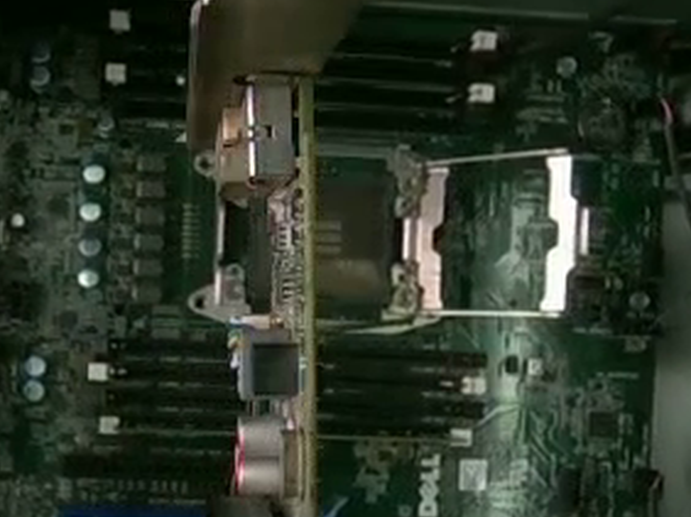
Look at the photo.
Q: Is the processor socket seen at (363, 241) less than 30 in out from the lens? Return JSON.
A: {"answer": true}
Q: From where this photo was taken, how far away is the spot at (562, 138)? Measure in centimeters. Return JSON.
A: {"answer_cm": 41.9}
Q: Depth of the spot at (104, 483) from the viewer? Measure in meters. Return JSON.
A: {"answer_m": 0.373}
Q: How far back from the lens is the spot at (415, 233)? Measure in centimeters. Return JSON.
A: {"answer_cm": 39.7}
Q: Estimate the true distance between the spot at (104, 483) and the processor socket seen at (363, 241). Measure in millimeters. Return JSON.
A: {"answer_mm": 144}
